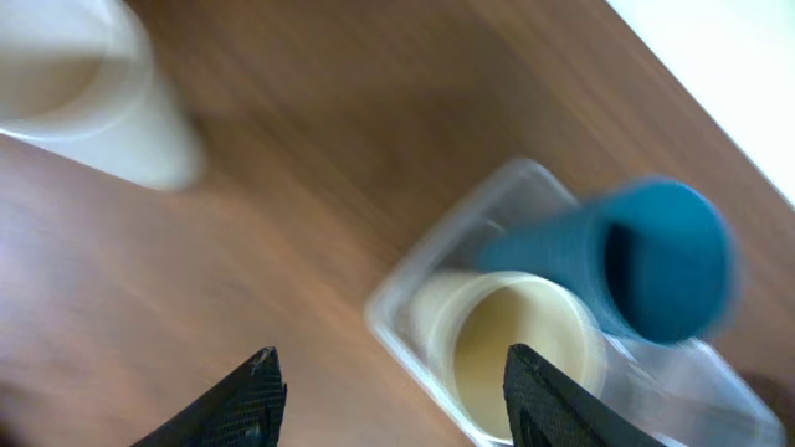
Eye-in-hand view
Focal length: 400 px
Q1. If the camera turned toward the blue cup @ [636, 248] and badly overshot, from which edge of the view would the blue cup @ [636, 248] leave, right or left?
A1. Left

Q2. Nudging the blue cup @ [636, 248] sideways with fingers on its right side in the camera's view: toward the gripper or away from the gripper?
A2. Toward the gripper

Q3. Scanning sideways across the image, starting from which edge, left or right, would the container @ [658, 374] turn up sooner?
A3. Right

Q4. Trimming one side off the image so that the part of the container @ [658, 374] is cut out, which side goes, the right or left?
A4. Right

